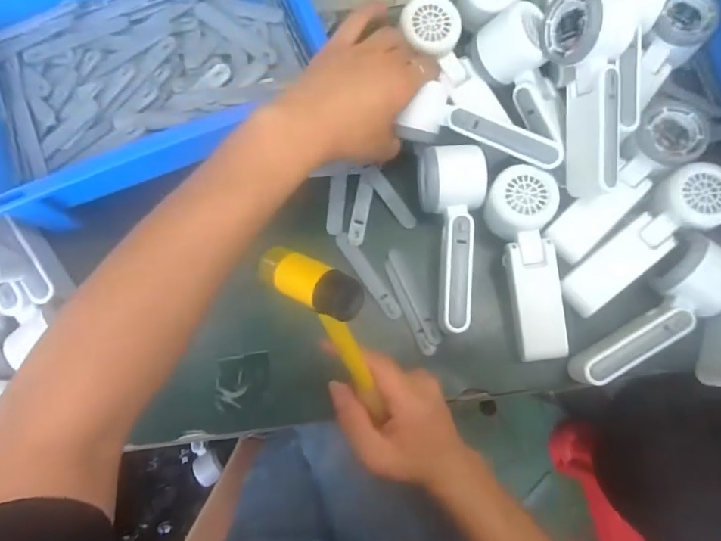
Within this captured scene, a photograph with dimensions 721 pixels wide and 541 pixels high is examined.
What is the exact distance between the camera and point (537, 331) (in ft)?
1.35

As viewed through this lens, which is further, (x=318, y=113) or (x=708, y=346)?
(x=708, y=346)

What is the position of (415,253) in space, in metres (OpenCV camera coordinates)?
(0.052, -0.015, 0.455)

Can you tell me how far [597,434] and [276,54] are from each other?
1.732 feet

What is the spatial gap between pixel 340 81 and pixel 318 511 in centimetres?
42.9

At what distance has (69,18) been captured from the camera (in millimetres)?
449

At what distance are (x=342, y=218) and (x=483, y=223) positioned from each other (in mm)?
131

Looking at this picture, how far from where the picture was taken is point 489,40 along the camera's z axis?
0.44 meters

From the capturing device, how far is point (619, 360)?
0.39m

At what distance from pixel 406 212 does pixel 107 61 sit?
0.30 metres

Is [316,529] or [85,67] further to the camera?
[316,529]

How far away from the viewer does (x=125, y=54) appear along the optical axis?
44.0 cm

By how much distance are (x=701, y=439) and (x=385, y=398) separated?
347mm

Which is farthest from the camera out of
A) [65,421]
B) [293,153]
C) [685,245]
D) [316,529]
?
[316,529]

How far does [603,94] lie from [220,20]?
0.35 metres

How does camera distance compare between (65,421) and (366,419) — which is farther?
(366,419)

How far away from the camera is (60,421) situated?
247 mm

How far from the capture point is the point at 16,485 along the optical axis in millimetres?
237

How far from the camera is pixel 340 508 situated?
1.696 feet

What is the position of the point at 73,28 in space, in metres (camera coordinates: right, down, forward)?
(-0.259, -0.218, 0.446)

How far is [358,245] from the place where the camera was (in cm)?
45.6

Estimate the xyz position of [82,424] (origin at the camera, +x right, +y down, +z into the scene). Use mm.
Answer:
(-145, 80, 256)

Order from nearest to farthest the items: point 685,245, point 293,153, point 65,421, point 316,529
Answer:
point 65,421 → point 293,153 → point 685,245 → point 316,529
